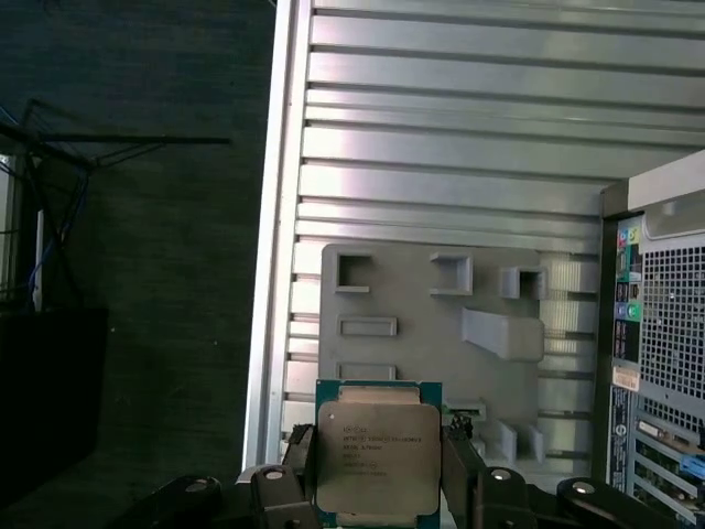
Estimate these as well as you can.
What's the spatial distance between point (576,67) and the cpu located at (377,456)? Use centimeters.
46 cm
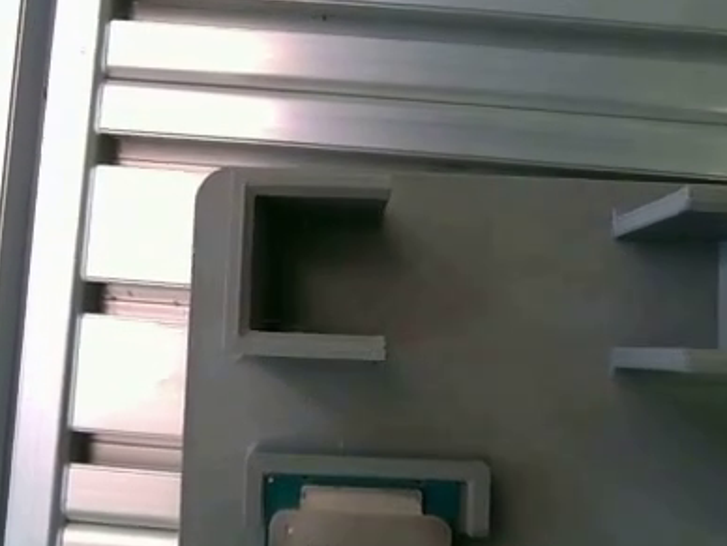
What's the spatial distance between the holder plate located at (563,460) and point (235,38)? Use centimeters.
14 cm
